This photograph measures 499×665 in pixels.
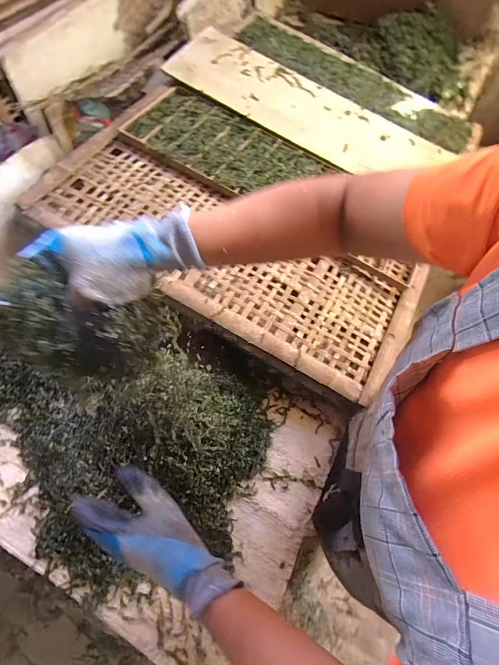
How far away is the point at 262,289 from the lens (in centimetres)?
67.0

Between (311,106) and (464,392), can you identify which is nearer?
(464,392)

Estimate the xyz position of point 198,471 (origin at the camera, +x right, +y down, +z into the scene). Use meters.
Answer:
(-0.084, 0.233, 0.572)

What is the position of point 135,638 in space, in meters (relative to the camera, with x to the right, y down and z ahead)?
(-0.167, 0.451, 0.504)

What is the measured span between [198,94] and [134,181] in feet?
0.998

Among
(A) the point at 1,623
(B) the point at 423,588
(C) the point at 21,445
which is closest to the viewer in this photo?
(B) the point at 423,588

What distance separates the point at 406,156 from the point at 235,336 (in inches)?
27.15

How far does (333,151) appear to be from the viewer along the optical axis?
0.862m

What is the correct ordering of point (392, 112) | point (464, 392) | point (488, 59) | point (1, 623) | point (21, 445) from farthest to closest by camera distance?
1. point (488, 59)
2. point (392, 112)
3. point (1, 623)
4. point (21, 445)
5. point (464, 392)

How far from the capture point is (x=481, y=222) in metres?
0.223

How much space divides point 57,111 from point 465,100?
1300 millimetres

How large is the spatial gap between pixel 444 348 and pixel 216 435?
0.434 meters

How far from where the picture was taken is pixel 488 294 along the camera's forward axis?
0.720 ft

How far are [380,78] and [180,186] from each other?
78.6cm

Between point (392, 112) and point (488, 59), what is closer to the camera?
point (392, 112)

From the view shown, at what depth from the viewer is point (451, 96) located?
1180 mm

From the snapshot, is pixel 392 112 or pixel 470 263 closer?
pixel 470 263

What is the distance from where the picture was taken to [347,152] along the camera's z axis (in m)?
0.867

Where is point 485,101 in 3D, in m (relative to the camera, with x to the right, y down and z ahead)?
(0.967, -0.950, 1.405)

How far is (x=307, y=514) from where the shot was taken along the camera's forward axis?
0.570 m

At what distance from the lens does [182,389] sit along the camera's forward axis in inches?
23.02

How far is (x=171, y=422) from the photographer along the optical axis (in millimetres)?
559

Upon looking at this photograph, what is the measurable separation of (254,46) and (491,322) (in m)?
1.075
